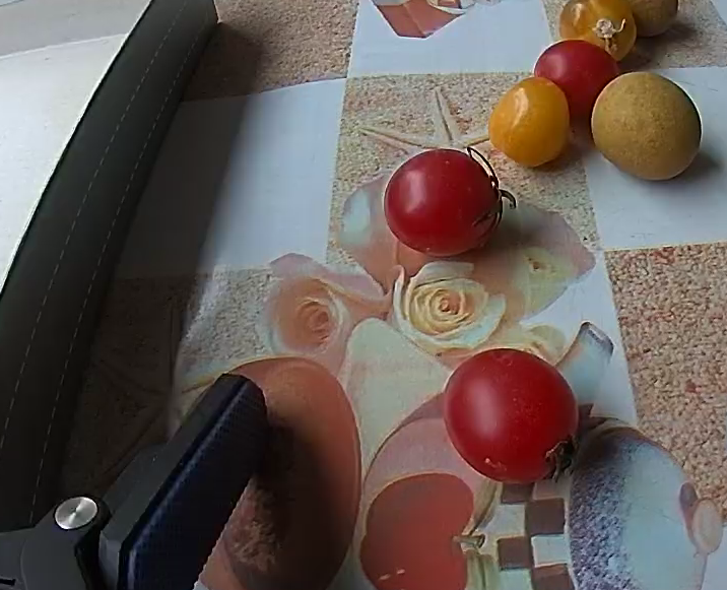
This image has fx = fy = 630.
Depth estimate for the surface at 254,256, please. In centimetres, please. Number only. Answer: 15.0
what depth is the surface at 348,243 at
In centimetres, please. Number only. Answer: 14.8
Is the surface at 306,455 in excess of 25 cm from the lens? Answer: nope
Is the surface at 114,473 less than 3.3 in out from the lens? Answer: nope
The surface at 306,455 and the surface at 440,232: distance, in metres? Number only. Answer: 0.054
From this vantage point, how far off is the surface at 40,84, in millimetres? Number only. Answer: 209
